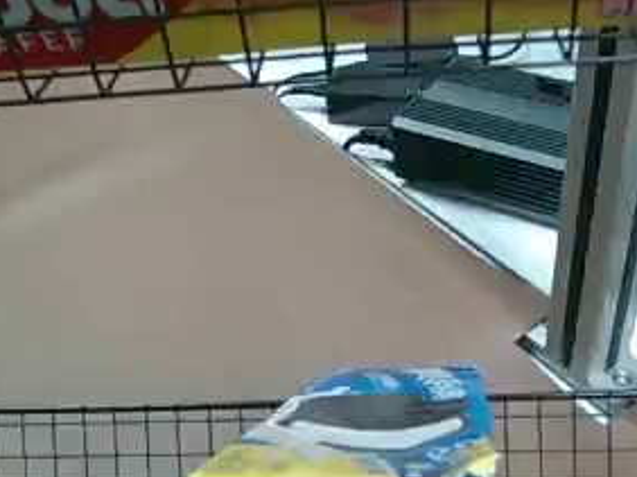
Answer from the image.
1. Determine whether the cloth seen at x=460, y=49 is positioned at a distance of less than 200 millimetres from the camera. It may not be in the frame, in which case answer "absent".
absent
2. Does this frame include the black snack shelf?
Yes.
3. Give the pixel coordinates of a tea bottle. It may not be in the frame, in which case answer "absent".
absent
